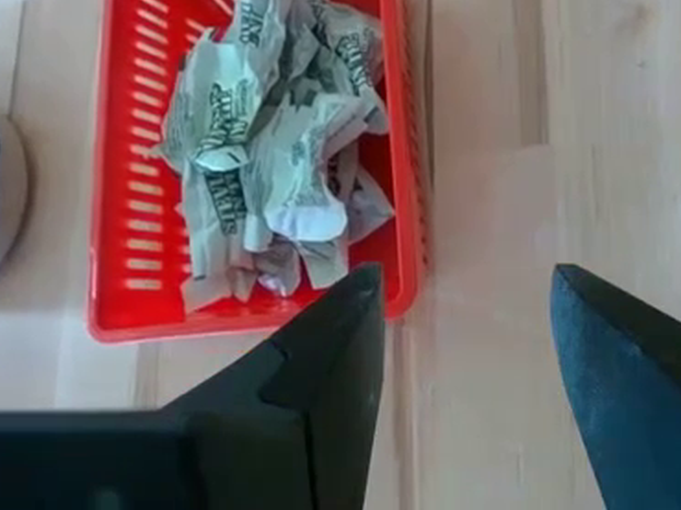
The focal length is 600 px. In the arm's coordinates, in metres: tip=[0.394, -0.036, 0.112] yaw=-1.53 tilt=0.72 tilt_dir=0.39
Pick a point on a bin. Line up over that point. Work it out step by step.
Bin: at (126, 126)
Going straight down, the gripper lands at: (532, 333)
Error right in the image ≈ -0.136 m
Error up in the image ≈ 0.073 m
Image right, in the arm's axes = (cos(yaw), sin(yaw)) = (cos(-1.53), sin(-1.53)) = (0.041, -0.999)
Image up, in the arm's axes = (-sin(yaw), cos(yaw)) = (0.999, 0.041)
Move = error right × image right + error up × image up = -0.136 × (0.041, -0.999) + 0.073 × (0.999, 0.041) = (0.067, 0.139) m
New position = tip + move = (0.394, -0.036) + (0.067, 0.139) = (0.461, 0.103) m
Length of the move = √(0.067² + 0.139²) = 0.154 m
Lined up already (within 0.02 m)? 0.154 ≥ 0.02, so no
